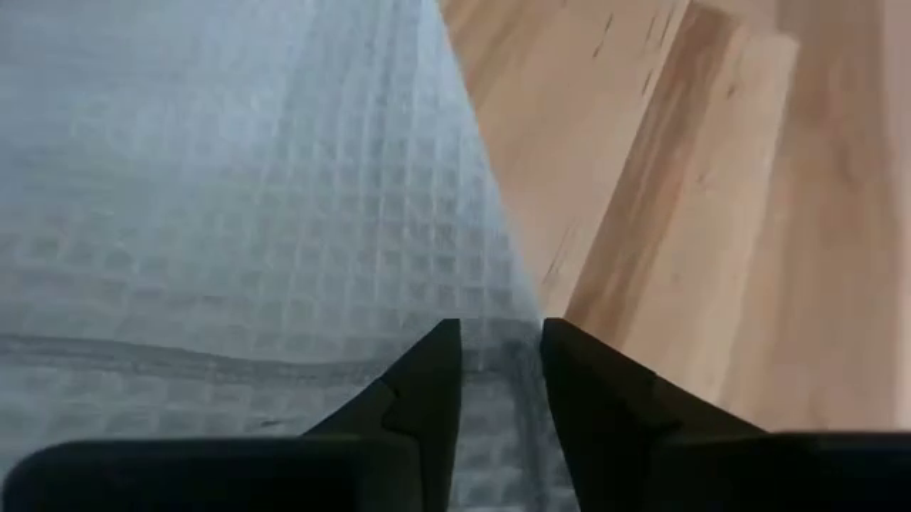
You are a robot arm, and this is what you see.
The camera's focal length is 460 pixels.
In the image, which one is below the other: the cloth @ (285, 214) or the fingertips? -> The fingertips.
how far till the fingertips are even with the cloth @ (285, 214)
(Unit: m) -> 0.02 m.
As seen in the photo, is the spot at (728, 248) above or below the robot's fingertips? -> Above.
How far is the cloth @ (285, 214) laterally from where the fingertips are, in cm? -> Left 6 cm.
